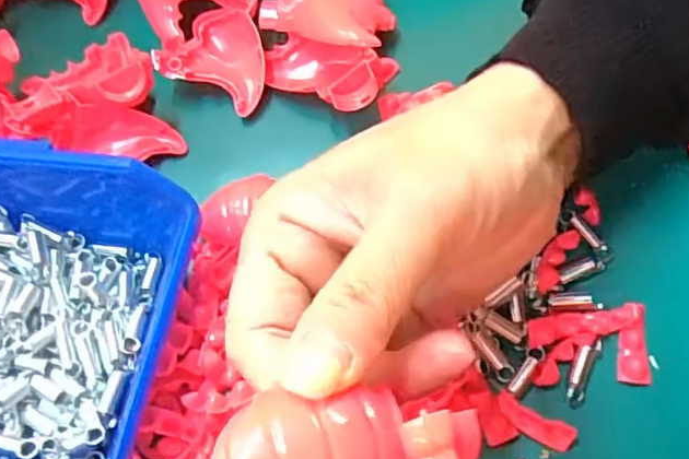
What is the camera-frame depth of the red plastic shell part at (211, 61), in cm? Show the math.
Edge pixels: (151, 52), (257, 107)
Physical size parallel to the image plane ~ 6.1 cm
Size in pixels = sqrt((257 - 151)**2 + (107 - 52)**2) = 119 px
Focal length ~ 670 px
Distance = focal length * physical size / size in pixels = 670 * 6.1 / 119 = 34.3 cm
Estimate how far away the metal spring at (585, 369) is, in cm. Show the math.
Edge pixels: (597, 339), (573, 407)
Physical size parallel to the image plane ~ 2.7 cm
Size in pixels = sqrt((597 - 573)**2 + (407 - 339)**2) = 72 px
Distance = focal length * physical size / size in pixels = 670 * 2.7 / 72 = 25.1 cm
